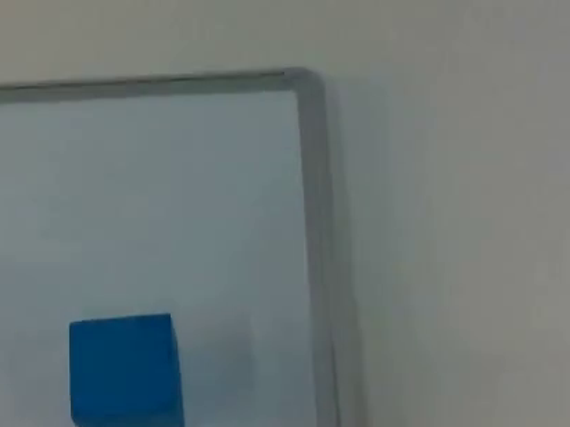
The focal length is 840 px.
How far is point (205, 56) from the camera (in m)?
0.525
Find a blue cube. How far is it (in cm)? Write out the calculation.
Pixel: (126, 394)
Edge pixels: (71, 382), (178, 372)
Apparent size = √((178 − 71)² + (382 − 372)²) = 107 px
True size ≈ 5.0 cm
Depth = focal length × true size / apparent size = 840 × 5.0 / 107 = 39.3 cm
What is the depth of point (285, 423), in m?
0.422
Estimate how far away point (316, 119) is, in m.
0.495
